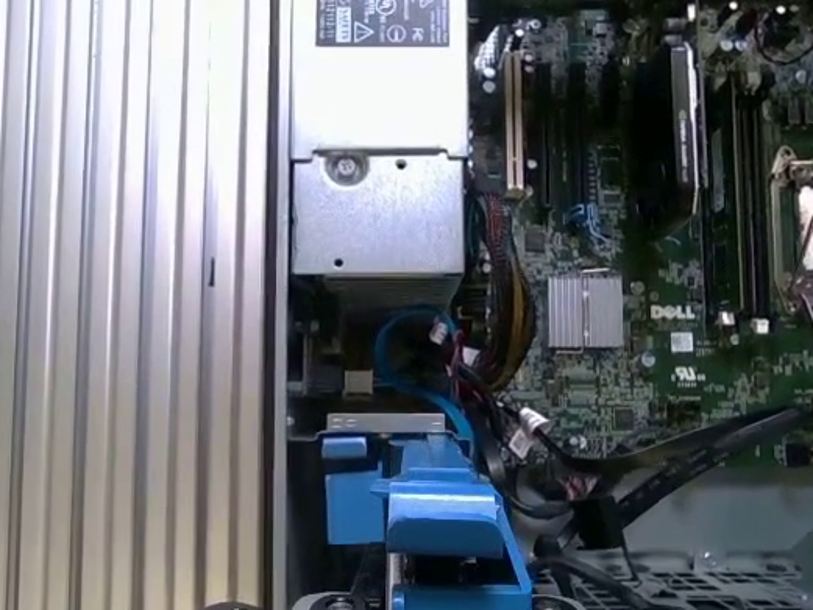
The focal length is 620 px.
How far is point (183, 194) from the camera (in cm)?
39.6
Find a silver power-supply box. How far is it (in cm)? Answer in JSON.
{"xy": [379, 197], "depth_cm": 22.4}
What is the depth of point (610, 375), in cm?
36.3
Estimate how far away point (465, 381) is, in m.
0.289
